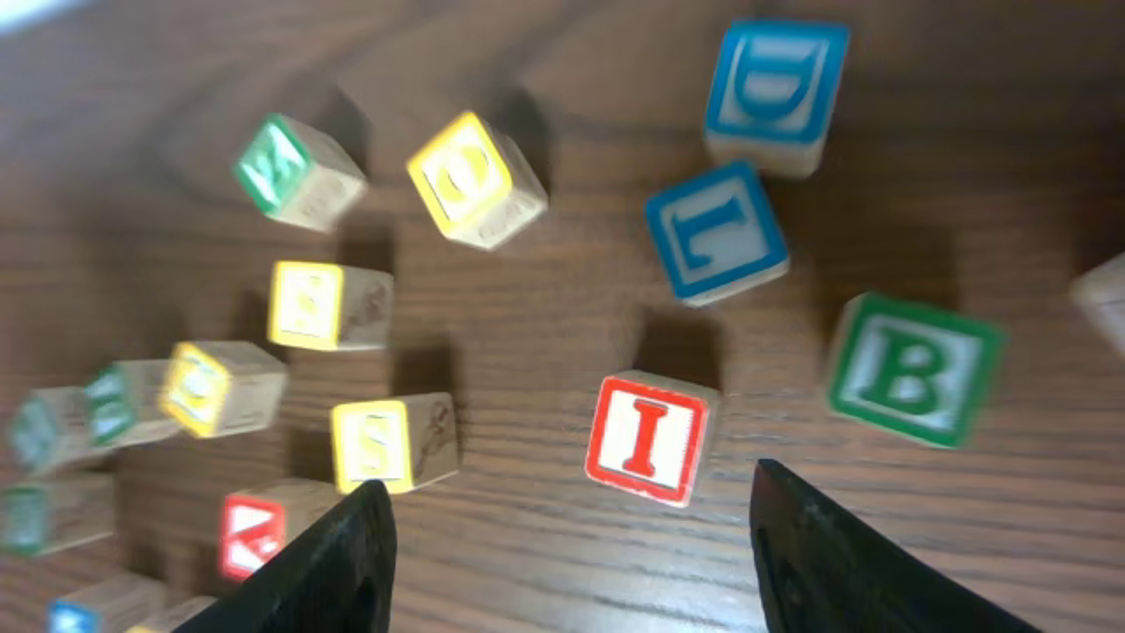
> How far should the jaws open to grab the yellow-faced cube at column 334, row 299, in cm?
3.0cm wide.
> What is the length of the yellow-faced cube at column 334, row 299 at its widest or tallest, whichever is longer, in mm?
Roughly 42mm.
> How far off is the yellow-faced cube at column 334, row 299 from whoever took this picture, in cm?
It's roughly 19.9cm from the lens.
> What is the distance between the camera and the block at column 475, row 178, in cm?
Somewhere near 17.9cm.
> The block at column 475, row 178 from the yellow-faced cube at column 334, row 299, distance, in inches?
Around 2.6in.
